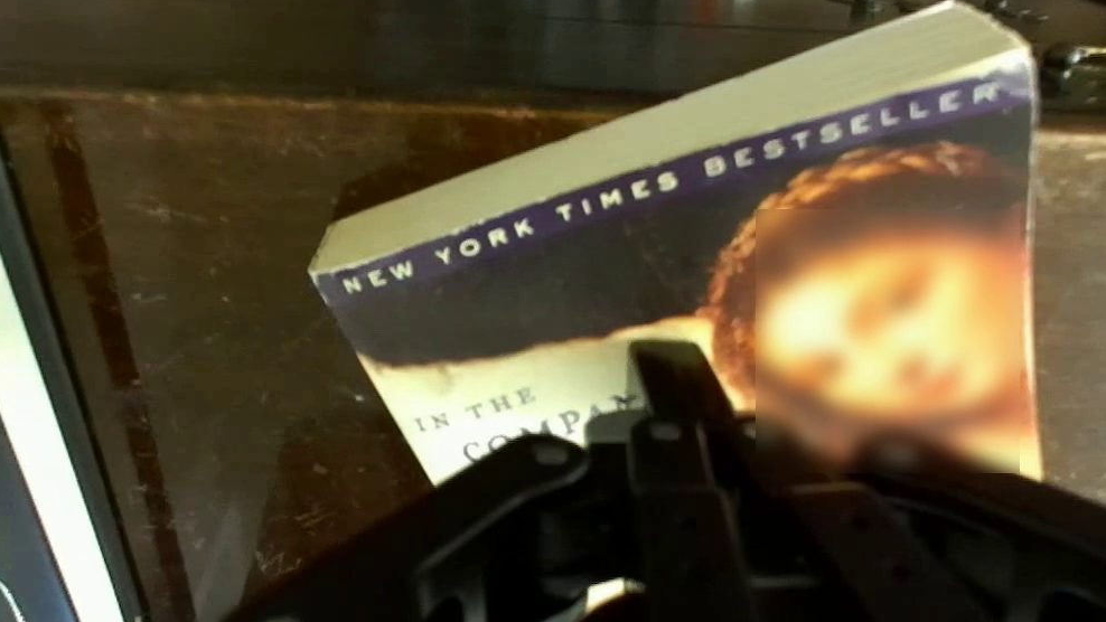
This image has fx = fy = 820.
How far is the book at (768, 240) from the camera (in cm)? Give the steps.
Actual size ≈ 13.3 cm
Edge pixels: (321, 244), (1027, 239)
Size in the image = sqrt((1027 - 321)^2 + (244 - 239)^2) = 706 px
Distance from the camera = focal length * actual size / size in the image = 820 * 13.3 / 706 = 15.4 cm
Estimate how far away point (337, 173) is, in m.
0.17
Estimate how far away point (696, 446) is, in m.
0.12
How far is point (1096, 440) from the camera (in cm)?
21.9
